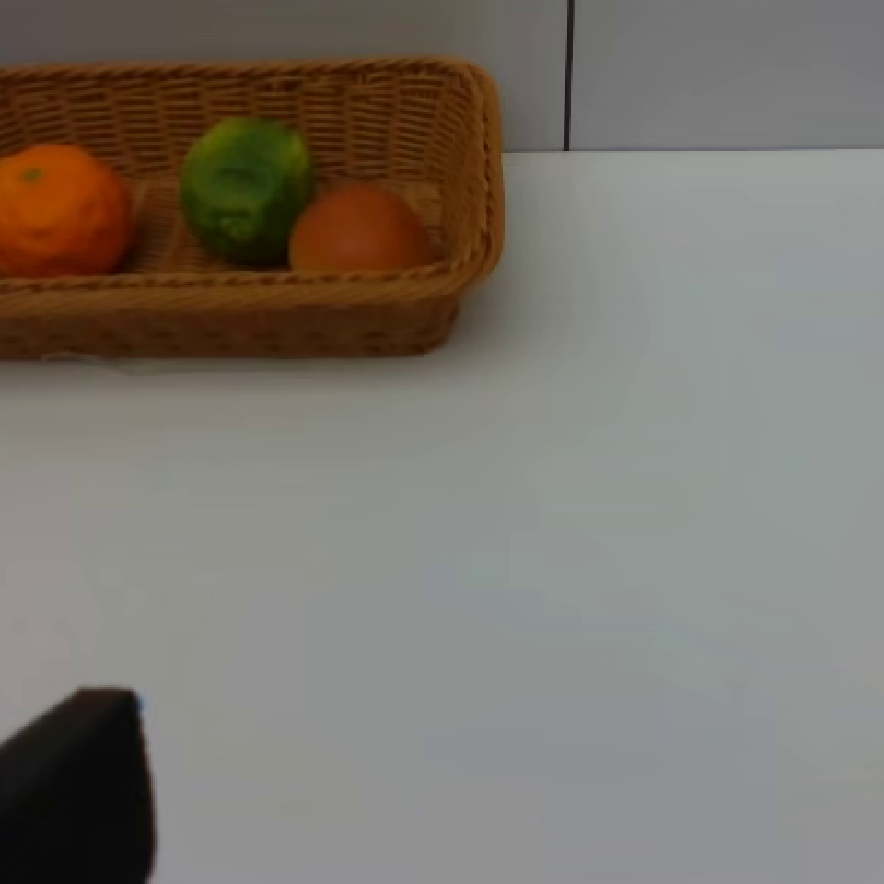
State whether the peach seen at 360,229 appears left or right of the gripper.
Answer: Measured against the claw, the peach seen at 360,229 lies left.
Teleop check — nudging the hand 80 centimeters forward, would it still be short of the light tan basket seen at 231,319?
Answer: no
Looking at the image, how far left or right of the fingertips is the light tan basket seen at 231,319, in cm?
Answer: Centering the tool tip on the light tan basket seen at 231,319 calls for a sideways translation of 14.6 centimeters to the left.
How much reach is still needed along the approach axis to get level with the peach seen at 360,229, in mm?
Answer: Measured along the approach axis, the fingertips are short of the peach seen at 360,229 by 433 millimeters.
